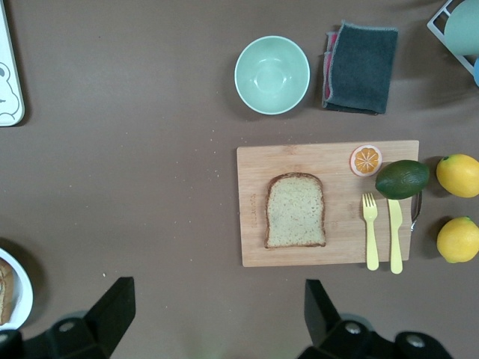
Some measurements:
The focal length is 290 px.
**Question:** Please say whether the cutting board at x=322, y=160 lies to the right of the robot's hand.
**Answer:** Yes

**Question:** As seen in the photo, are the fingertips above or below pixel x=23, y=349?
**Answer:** The fingertips appear above pixel x=23, y=349 in the photo.

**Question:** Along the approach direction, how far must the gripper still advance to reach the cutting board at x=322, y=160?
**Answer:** Approximately 37.1 cm.

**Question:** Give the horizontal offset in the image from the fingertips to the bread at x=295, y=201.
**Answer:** Something like 11.4 cm right.

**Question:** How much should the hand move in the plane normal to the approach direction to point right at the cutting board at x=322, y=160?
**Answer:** You'd move 16.1 cm right and 5.4 cm up.

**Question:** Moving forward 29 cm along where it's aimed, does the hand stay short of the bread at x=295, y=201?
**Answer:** Yes

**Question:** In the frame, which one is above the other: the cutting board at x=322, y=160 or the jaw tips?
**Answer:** The cutting board at x=322, y=160 appears above the jaw tips in the frame.

